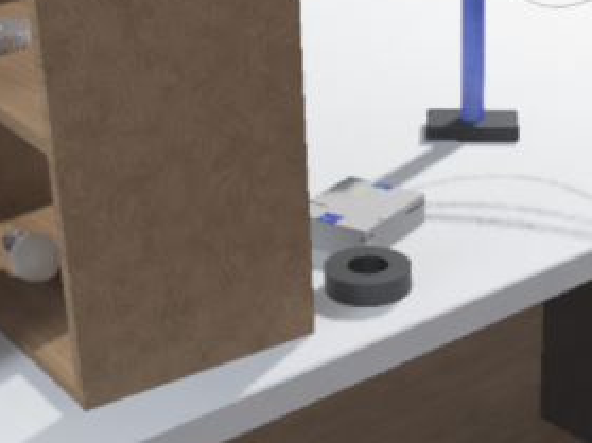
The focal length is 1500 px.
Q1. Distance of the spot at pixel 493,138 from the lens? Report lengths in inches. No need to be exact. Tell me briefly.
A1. Looking through the camera, the spot at pixel 493,138 is about 55 inches away.

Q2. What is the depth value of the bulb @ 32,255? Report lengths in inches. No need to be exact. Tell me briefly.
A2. Relative to the camera, the bulb @ 32,255 sits at a depth of 44 inches.

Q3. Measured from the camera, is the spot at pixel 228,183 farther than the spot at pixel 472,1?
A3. no

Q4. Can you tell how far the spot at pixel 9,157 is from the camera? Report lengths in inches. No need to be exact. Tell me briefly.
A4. Measured from the camera, the spot at pixel 9,157 is 50 inches away.

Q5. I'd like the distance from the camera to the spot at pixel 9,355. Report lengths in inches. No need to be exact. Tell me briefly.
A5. Along the camera's viewing axis, the spot at pixel 9,355 is 42 inches out.

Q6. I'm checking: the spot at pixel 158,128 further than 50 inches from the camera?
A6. no

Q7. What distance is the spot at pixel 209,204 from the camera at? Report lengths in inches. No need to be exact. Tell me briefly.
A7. Seen from the camera, the spot at pixel 209,204 lies at a depth of 39 inches.

